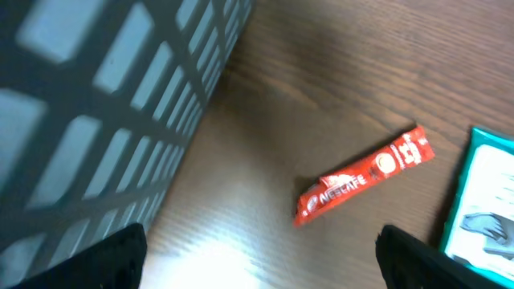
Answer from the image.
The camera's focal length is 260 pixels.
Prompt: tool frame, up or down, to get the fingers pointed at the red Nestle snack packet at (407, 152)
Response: Go down.

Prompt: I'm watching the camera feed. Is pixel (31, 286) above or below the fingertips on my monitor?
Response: Pixel (31, 286) appears below the fingertips in the photo.

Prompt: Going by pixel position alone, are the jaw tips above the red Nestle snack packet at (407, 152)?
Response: No.

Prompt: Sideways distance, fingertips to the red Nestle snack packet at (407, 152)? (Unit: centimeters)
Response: Should be 14.5 cm to the right.

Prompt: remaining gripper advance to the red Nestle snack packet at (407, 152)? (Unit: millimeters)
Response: 152 mm.

